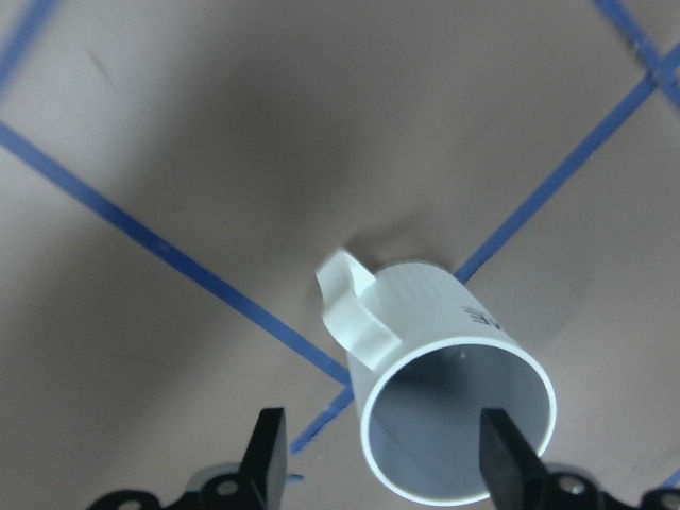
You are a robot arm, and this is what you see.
- pixel 296,218 depth estimate: 0.264 m
- distance from camera to pixel 360,474: 0.328 m
- depth to pixel 231,207: 0.258 m
- Distance (pixel 189,272, pixel 296,218): 0.066 m
- lens-to-pixel 325,271 distance: 0.246 m
